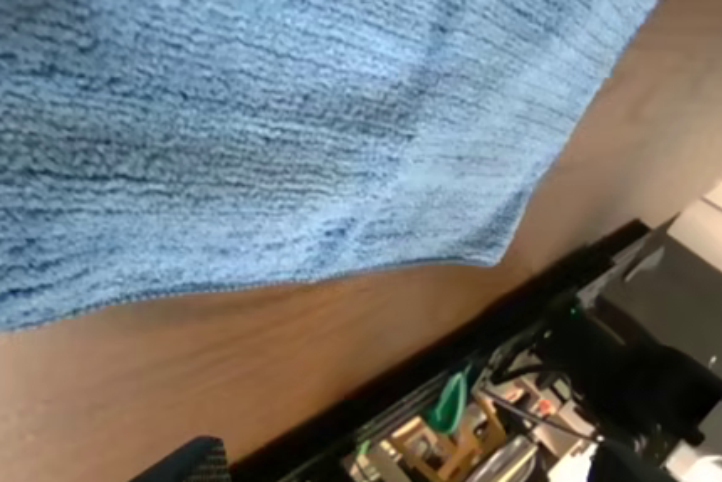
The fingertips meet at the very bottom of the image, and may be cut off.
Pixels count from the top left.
Operator: Say whether the arm needs to shift left or right to align with the blue cloth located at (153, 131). Tell me briefly.
Robot: Left, no doubt.
Operator: Check the wrist cam and decide if the hand goes up or down to aim at the blue cloth. Answer in a sentence.
Robot: It's up.
Operator: From the fingertips, how far forward (along the gripper axis) is the blue cloth? Round it. Tell me briefly.
Robot: 0.06 meters ahead.
